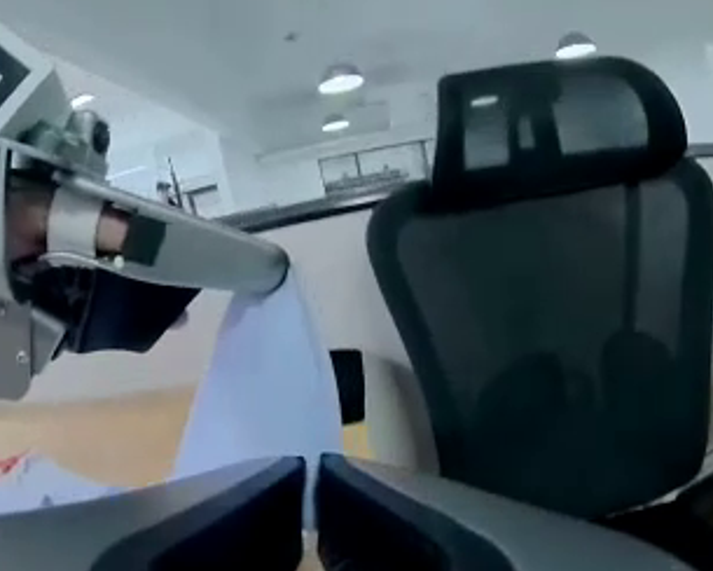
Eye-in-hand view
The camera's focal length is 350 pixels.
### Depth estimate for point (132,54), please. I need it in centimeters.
~191.6cm

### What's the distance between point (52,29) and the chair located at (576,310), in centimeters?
~230.2cm

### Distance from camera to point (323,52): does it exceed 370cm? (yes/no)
yes

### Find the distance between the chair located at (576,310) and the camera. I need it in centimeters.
~43.9cm

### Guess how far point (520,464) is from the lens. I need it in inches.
~17.9in

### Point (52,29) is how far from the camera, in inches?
~44.6in

